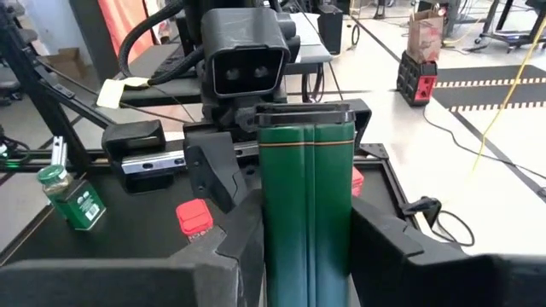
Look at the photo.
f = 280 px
What translation vector, in inches, points from the camera to the green-lidded spice jar? Axes: x right, y down, z forward.
[-14.8, 2.8, 19.8]
What is the 3D position of the red lid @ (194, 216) relative to the camera, given as x, y, z in inches with axes x right, y down, z forward?
[-5.2, 3.9, 17.5]
